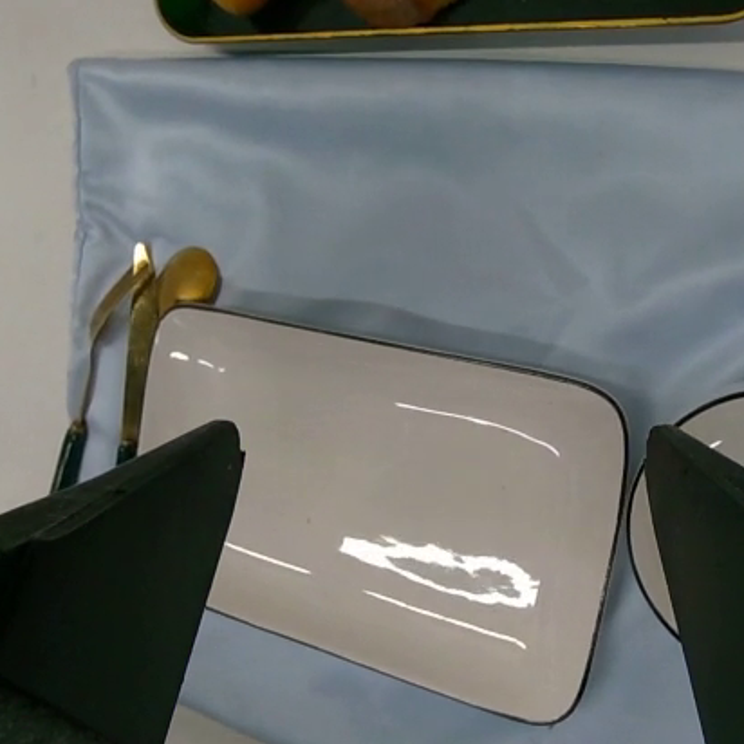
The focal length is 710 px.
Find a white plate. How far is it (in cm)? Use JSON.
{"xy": [425, 524], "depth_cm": 33.0}
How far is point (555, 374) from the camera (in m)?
0.30
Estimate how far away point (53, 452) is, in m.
0.44
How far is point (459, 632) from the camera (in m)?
0.32
